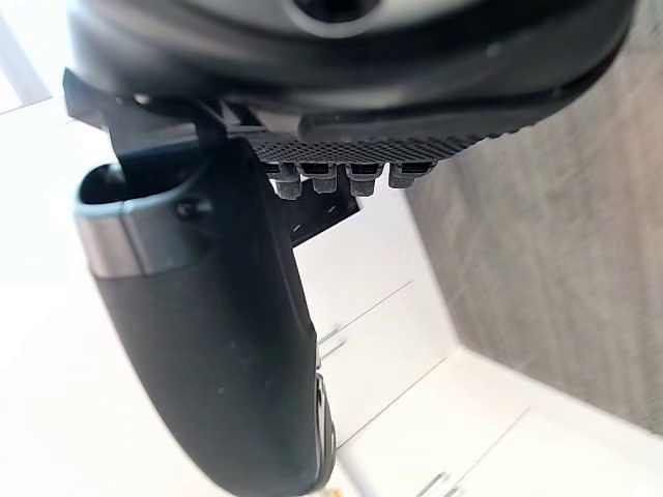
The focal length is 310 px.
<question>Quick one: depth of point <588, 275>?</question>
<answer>That's 78.7 cm.</answer>
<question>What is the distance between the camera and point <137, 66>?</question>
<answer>Point <137, 66> sits about 4.3 cm away.</answer>
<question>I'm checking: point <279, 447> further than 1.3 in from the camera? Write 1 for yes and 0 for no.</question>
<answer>1</answer>
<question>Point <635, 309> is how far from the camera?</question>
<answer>Its depth is about 72.5 cm.</answer>
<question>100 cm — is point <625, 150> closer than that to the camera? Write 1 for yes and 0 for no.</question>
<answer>1</answer>
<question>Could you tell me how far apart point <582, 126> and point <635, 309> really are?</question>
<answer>approx 44.1 cm</answer>
